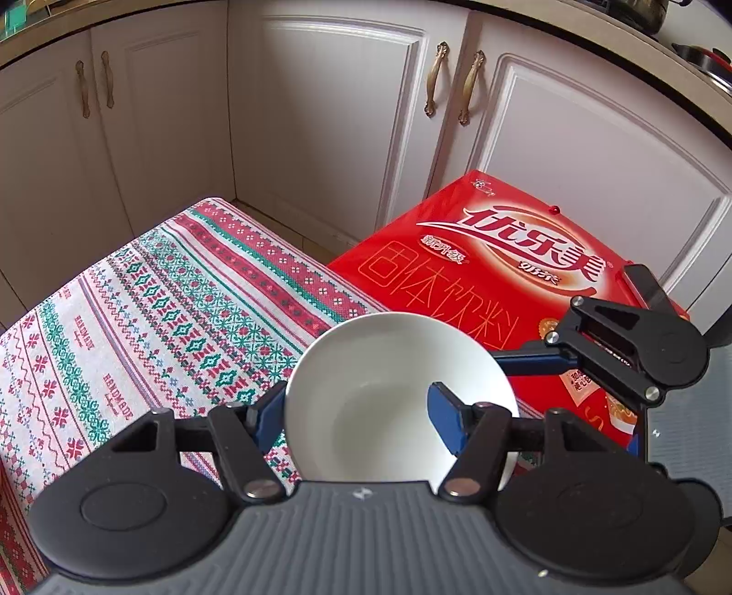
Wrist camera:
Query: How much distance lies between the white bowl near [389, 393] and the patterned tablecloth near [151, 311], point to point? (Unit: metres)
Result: 0.18 m.
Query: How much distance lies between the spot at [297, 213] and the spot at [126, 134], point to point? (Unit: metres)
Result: 0.53 m.
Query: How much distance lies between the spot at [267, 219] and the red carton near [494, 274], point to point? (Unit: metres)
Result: 0.85 m.
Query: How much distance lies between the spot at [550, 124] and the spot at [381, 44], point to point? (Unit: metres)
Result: 0.33 m.
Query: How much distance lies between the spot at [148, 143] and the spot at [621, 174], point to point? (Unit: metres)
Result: 1.01 m.
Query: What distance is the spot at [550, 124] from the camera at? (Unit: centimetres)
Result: 43 cm.
